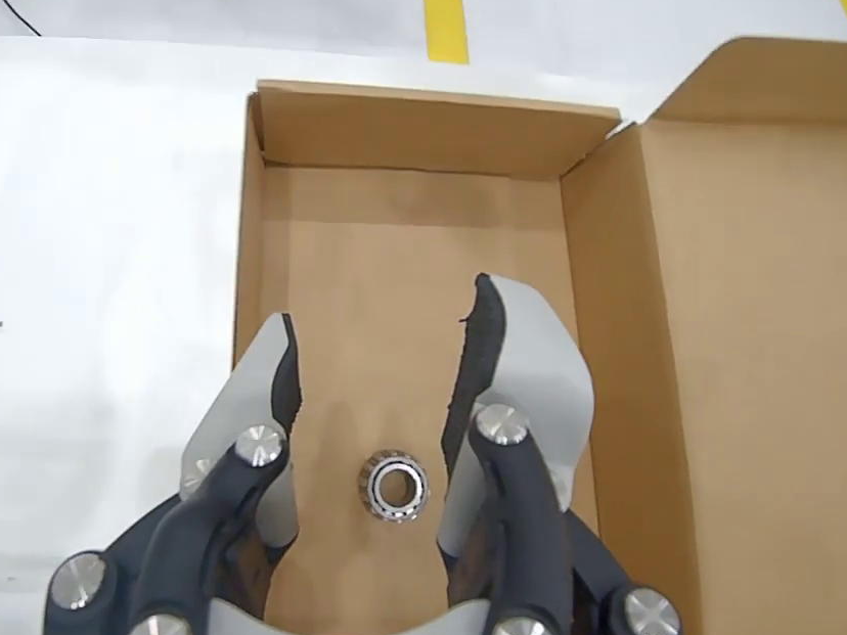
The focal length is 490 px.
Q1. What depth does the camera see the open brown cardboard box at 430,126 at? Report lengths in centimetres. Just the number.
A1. 27.3

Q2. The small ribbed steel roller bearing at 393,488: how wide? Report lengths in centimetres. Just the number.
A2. 3.5

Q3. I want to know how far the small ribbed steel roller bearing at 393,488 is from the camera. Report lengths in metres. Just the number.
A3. 0.266

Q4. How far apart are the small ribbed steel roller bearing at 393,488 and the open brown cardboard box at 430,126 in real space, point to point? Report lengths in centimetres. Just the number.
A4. 20.1

